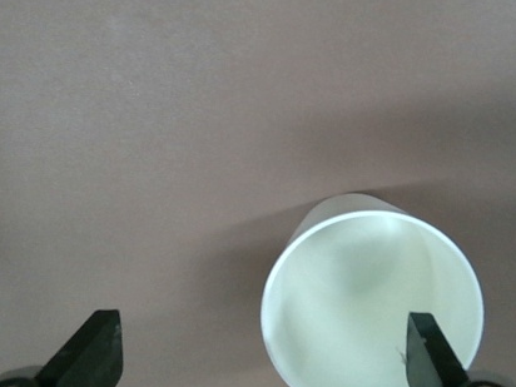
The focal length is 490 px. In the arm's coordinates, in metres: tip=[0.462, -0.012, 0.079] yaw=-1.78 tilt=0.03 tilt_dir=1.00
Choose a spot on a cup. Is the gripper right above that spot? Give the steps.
Cup: pixel (361, 263)
Going straight down, the gripper lands at: (266, 328)
Offset right in the image ≈ 0.042 m
Offset up in the image ≈ 0.000 m
Image right, in the arm's axes = (cos(yaw), sin(yaw)) = (cos(-1.78), sin(-1.78)) = (-0.208, -0.978)
Image up, in the arm's axes = (-sin(yaw), cos(yaw)) = (0.978, -0.208)
Move = offset right × image right + offset up × image up = 0.042 × (-0.208, -0.978) + 0.000 × (0.978, -0.208) = (-0.009, -0.041) m
Goal = tip + move = (0.462, -0.012) + (-0.009, -0.041) = (0.453, -0.053) m
Length of the move = √((-0.009)² + (-0.041)²) = 0.042 m
Lined up (within 0.02 m)? 0.042 ≥ 0.02, so no
